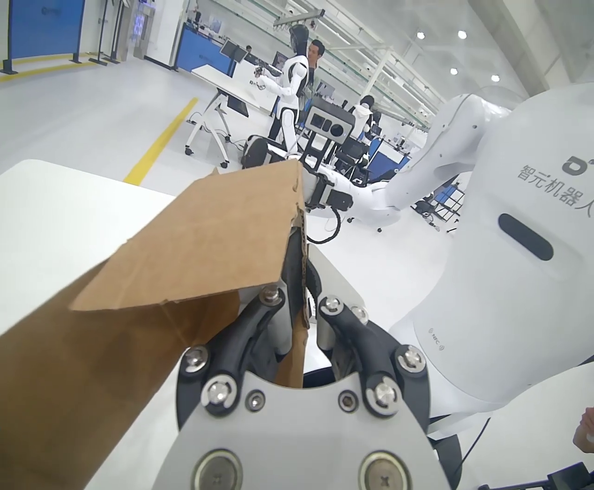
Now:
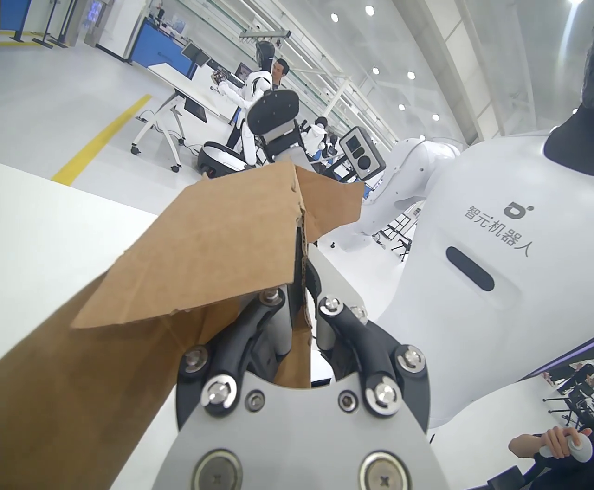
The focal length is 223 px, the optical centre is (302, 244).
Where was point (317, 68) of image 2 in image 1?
[355, 43]
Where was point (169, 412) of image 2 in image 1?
hidden
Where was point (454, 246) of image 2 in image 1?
[507, 213]
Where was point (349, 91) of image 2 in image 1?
[392, 61]
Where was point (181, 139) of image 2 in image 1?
[227, 136]
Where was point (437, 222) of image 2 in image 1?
[488, 186]
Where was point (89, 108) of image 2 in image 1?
[146, 117]
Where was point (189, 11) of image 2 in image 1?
[224, 9]
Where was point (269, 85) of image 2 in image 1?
[305, 69]
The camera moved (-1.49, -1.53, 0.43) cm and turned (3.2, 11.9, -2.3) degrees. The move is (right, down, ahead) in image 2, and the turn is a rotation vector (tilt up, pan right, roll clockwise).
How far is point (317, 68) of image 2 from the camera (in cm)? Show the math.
In image 1: (355, 43)
Lens distortion: too large to triangulate
Estimated depth ≈ 554.0 cm
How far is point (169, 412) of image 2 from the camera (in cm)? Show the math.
In image 1: hidden, so can't triangulate
Estimated depth ≈ 30.0 cm
